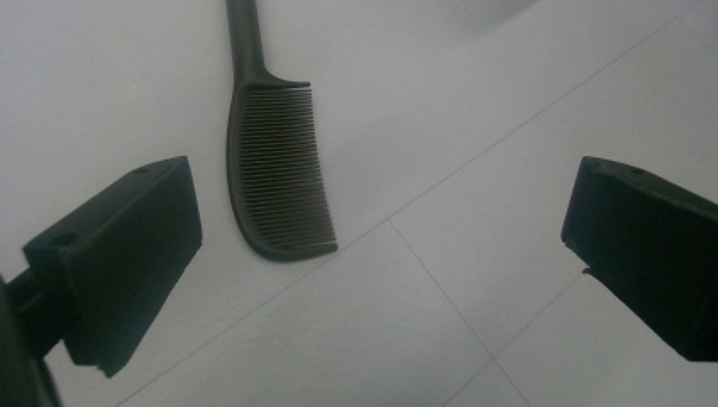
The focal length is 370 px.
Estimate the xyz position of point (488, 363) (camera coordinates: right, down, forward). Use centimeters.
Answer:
(6.8, 8.4, 19.1)

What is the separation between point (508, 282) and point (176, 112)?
21.4 cm

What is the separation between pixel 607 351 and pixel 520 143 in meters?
0.131

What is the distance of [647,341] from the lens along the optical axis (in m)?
0.207

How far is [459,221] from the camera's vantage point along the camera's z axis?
0.215 metres

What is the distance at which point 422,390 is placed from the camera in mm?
183

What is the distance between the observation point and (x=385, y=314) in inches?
7.59

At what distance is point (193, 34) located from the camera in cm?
23.2

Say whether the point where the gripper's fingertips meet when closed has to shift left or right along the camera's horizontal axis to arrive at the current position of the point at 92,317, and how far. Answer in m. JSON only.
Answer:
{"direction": "left", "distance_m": 0.047}

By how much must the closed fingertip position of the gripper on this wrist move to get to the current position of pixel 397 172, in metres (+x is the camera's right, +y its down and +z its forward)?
(0.018, -0.014, 0.113)

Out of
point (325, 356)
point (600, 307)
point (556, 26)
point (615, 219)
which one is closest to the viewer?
point (615, 219)

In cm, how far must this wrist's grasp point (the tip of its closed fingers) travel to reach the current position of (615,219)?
5.9

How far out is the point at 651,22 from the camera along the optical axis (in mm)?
292

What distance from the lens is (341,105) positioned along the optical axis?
23.0 cm

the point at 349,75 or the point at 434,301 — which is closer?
the point at 434,301

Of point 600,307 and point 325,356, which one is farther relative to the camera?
point 600,307

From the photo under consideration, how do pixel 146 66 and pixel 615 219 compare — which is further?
pixel 146 66

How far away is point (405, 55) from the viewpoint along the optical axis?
0.249 metres

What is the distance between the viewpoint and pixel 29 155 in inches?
7.63

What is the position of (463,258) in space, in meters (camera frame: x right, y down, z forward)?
(0.059, 0.031, 0.208)

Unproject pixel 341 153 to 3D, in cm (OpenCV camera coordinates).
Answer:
(-1.1, -3.0, 21.9)

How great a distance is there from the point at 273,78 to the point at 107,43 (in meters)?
0.104

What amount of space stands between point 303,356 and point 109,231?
14.0 cm

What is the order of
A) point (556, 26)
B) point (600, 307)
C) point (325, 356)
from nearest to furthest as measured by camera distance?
point (325, 356) < point (600, 307) < point (556, 26)

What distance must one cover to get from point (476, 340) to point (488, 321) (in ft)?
0.040

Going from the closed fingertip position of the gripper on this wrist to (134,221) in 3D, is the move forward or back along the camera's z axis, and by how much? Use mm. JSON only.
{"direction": "back", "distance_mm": 42}

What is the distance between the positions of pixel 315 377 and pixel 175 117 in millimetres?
163
